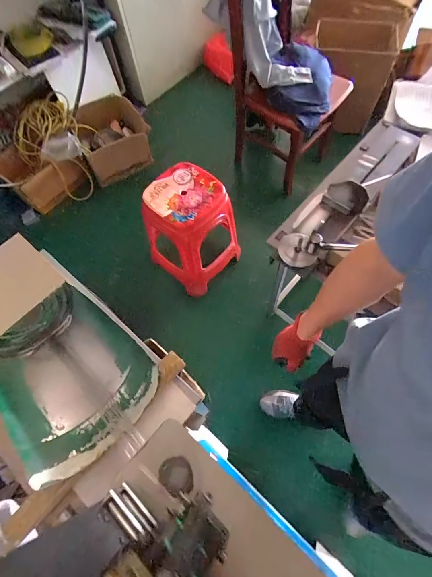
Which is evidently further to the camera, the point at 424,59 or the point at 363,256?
the point at 424,59

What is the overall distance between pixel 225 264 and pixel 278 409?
2.078ft

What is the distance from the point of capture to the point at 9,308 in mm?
957

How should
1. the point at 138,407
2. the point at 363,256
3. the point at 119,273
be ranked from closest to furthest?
the point at 363,256 < the point at 138,407 < the point at 119,273

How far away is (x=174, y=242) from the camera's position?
3.936 feet

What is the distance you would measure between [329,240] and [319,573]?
69.0 centimetres

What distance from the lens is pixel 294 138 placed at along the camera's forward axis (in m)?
1.435

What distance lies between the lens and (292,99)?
4.185ft

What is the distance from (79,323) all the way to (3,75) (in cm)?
141.8

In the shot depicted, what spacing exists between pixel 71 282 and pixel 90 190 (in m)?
0.889

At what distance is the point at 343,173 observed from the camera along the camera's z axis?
0.882 metres

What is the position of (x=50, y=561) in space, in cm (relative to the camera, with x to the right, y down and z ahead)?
(-21.4, 35.2, 39.5)

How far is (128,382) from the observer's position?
75.2cm

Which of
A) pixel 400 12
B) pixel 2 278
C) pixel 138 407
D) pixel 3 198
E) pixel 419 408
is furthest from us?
pixel 3 198

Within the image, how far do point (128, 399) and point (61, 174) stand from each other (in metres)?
1.352

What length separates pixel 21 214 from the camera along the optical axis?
1.681 m

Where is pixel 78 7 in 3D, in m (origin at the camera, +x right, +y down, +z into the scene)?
(-0.692, -1.411, 1.533)

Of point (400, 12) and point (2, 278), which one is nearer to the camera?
point (2, 278)

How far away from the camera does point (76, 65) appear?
1.638 m

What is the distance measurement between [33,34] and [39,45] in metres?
0.052

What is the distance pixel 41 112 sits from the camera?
1.574 metres

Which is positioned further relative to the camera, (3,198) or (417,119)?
(3,198)

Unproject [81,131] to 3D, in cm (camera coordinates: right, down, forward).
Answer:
(-73.5, -85.8, 166.8)
